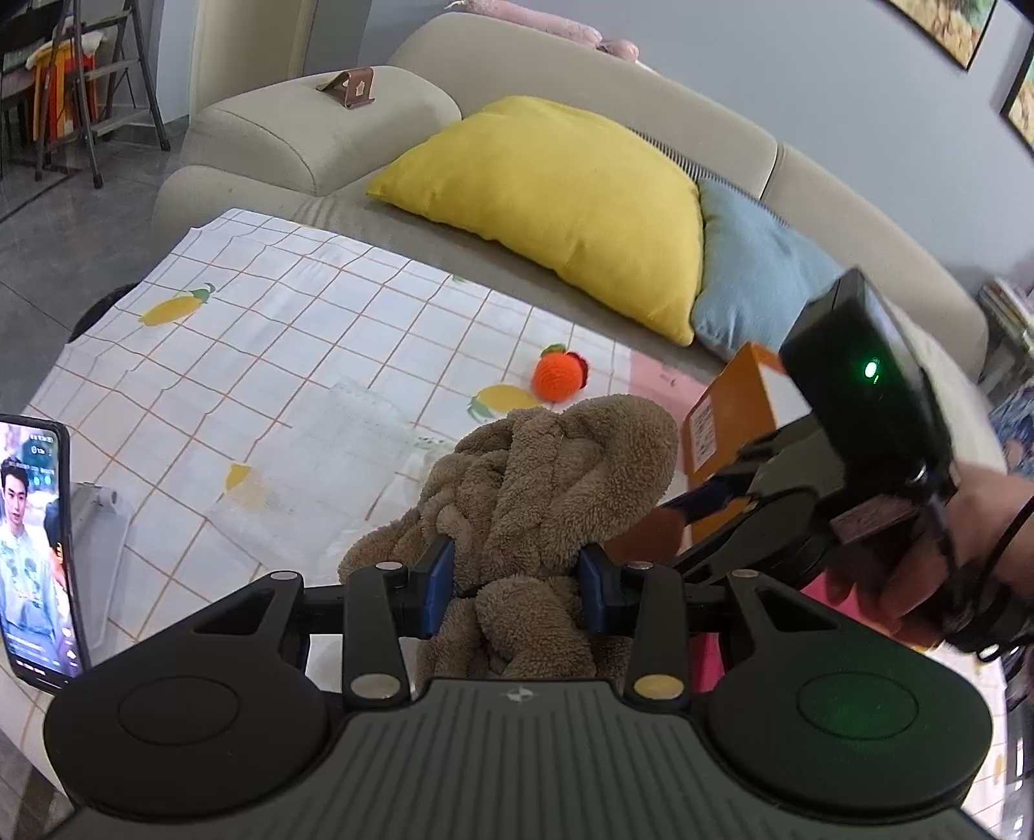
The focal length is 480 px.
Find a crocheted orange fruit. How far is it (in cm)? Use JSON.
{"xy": [561, 375], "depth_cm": 40.0}
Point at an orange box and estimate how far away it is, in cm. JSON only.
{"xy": [751, 398], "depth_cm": 34.1}
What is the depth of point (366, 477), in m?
0.317
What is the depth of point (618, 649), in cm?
11.1
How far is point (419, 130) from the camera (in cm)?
78.3
